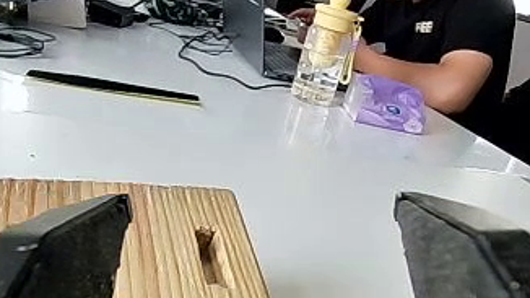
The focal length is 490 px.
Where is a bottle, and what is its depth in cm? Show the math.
Pixel: (324, 65)
Edge pixels: (305, 39), (354, 53)
Size in the image = √((354 − 305)² + (53 − 39)²) = 51 px
Actual size ≈ 8.2 cm
Depth = focal length × actual size ÷ size in the image = 490 × 8.2 ÷ 51 = 78.8 cm
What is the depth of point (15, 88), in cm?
56.0
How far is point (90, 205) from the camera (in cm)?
8.8
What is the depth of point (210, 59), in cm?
91.7
